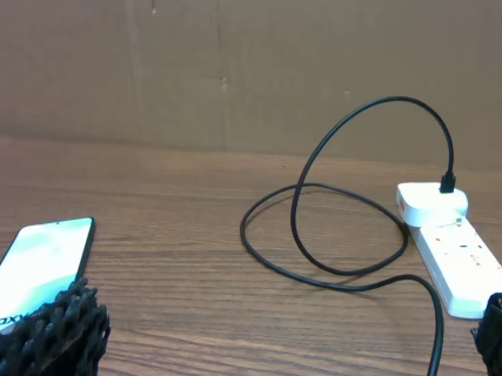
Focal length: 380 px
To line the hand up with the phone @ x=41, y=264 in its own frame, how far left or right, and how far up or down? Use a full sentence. The in-plane displacement from the gripper axis to the phone @ x=41, y=264 amounts to 24.7 cm left and 16.0 cm down.
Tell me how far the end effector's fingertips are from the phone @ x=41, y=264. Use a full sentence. The Euclidean distance from the gripper fingertips to the phone @ x=41, y=264 is 36.6 cm.
